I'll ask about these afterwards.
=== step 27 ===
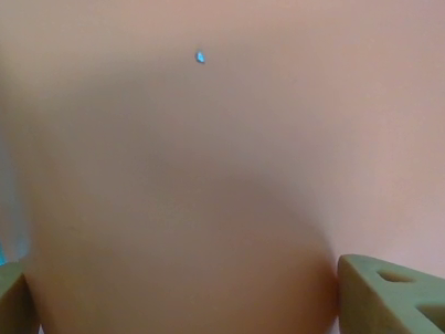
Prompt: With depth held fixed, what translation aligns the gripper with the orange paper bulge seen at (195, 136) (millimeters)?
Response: right: 3 and up: 23

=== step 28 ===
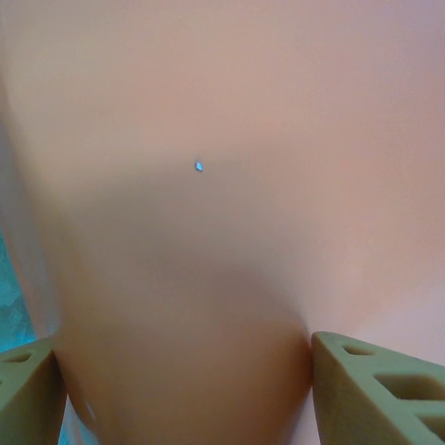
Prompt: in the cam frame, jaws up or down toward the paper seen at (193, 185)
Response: up

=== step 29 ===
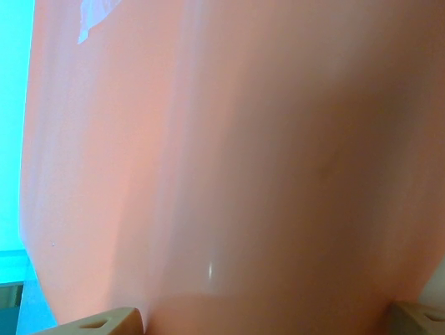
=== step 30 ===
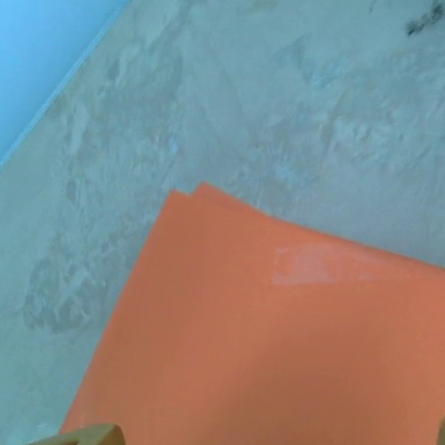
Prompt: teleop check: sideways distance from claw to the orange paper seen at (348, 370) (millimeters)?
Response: right: 28

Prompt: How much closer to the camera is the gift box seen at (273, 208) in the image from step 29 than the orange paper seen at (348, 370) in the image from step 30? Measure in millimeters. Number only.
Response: 99

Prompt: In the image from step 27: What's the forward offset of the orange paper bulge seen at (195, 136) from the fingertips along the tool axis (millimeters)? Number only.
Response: 22

